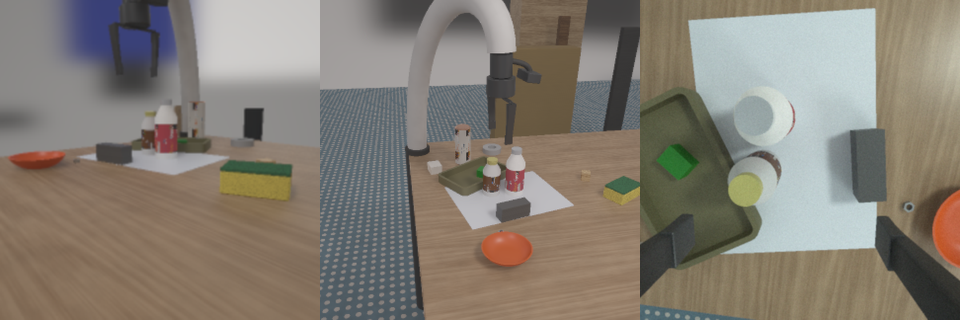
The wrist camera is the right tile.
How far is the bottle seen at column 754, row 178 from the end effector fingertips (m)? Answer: 0.094 m
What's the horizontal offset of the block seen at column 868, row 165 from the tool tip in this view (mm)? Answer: 87 mm right
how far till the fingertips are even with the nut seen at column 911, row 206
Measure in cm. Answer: 19.1 cm
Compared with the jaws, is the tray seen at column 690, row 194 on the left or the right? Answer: left
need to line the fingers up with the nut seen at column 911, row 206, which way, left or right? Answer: right
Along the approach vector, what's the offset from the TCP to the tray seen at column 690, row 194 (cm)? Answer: 19.3 cm
